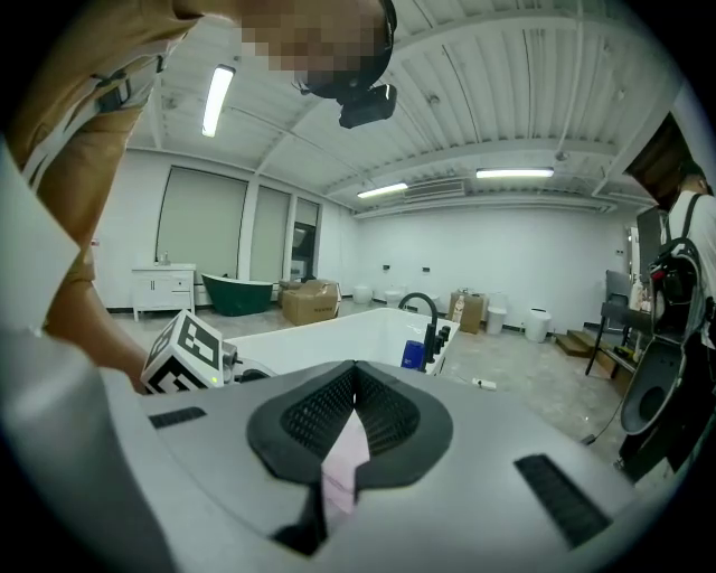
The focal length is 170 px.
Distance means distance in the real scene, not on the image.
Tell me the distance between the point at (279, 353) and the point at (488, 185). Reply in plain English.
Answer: Measured point to point, the point at (279, 353) and the point at (488, 185) are 4.23 m apart.
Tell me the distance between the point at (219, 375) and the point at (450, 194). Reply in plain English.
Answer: Measured point to point, the point at (219, 375) and the point at (450, 194) are 3.84 m apart.
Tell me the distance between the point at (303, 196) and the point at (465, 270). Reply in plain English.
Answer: Measured point to point, the point at (303, 196) and the point at (465, 270) are 4.08 m apart.
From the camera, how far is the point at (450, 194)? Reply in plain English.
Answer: Measured from the camera, the point at (450, 194) is 2.88 m away.
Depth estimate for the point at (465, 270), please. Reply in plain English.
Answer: Measured from the camera, the point at (465, 270) is 3.22 m away.
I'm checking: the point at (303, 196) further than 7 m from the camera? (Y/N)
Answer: N
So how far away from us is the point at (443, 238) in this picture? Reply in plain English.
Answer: The camera sees the point at (443, 238) at a depth of 3.53 m.
